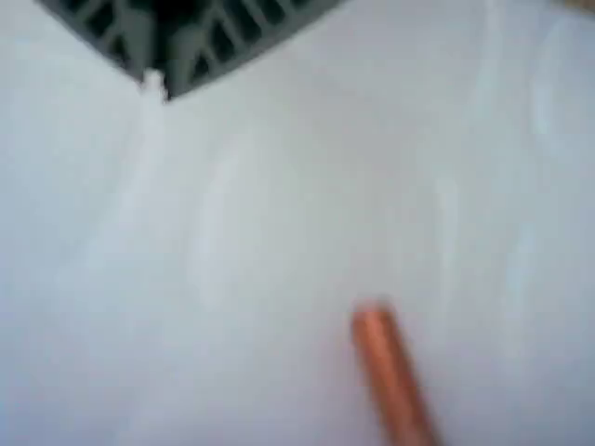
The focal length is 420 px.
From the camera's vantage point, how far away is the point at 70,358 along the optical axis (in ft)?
0.756

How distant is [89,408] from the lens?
0.235 meters

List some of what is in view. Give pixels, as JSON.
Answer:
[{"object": "bolt", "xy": [390, 372]}]

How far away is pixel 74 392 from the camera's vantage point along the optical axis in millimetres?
232

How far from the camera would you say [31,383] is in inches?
9.10

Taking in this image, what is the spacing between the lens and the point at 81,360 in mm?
231

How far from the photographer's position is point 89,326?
228 millimetres

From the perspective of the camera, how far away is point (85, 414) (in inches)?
9.26

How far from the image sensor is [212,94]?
0.178 m
